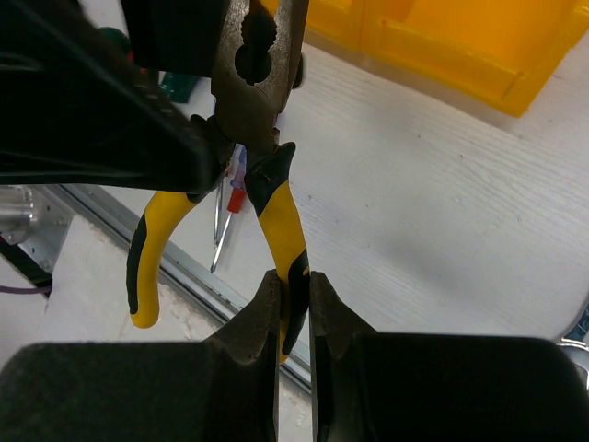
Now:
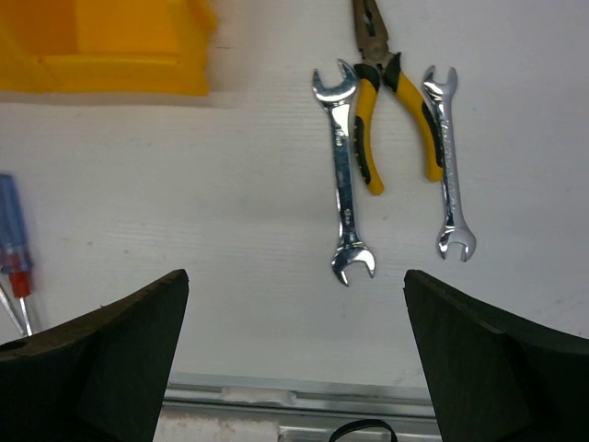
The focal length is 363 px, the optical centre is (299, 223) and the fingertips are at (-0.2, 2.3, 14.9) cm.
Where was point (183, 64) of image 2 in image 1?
[526, 78]
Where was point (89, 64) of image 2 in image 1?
[420, 39]
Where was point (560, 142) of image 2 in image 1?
out of view
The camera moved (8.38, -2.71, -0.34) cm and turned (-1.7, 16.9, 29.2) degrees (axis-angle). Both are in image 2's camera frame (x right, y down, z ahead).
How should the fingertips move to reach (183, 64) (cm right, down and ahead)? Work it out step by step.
In image 1: (526, 78)
Lens distortion: small
With the camera's turn undone = (526, 78) rotated by (1.7, -16.9, -29.2) degrees = (314, 20)
Disparity in x = 314 - 183 = 131 px
Pixels from centre = 314 - 299 = 15 px
Depth = (focal length × move right - pixels from centre × move ahead) / disparity = (363 × 8.38 - 15 × (-0.34)) / 131 = (3041.94 - (-5.1)) / 131 = 3047.04 / 131 = 23.3 cm
Right of the camera = (x - centre x) × depth / focal length = (183 - 299) × 23.3 / 363 = -7.4 cm
Down from the camera = (y - centre y) × depth / focal length = (64 - 223) × 23.3 / 363 = -10.2 cm
Offset = (right, down, depth) - fingertips = (-7.4, -10.2, 23.3) - (-0.2, 2.3, 14.9) = (-7.2, -12.5, 8.4) cm
Between the fingers? no
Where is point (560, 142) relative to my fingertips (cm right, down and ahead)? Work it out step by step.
In image 1: out of view, so can't triangulate
Estimated depth ≈ 26.9 cm
Right of the camera ≈ 19.6 cm
Down from the camera ≈ -6.1 cm
Offset = (right, down, depth) - fingertips = (19.6, -6.1, 26.9) - (-0.2, 2.3, 14.9) = (19.8, -8.4, 12.0) cm
Between the fingers? no
